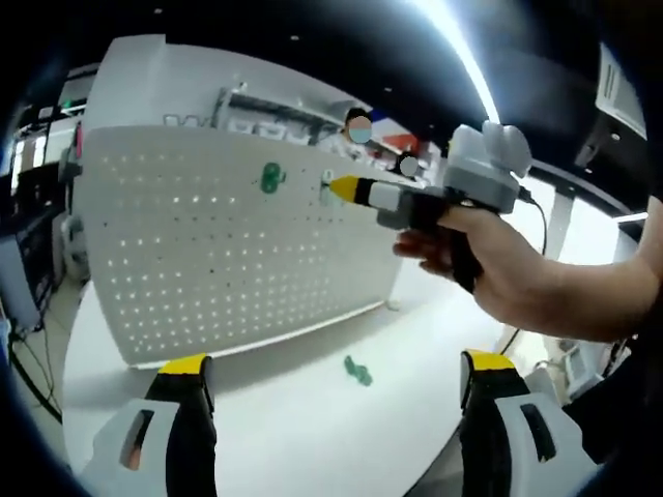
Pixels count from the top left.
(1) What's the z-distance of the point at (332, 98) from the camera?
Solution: 2.80 m
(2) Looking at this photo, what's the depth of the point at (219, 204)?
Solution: 0.26 m
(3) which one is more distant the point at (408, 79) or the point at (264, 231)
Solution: The point at (408, 79)
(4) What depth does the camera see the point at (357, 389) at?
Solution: 0.35 m
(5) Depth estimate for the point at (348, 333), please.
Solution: 0.50 m
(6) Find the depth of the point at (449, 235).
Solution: 0.19 m
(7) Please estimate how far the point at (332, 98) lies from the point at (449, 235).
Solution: 3.53 m
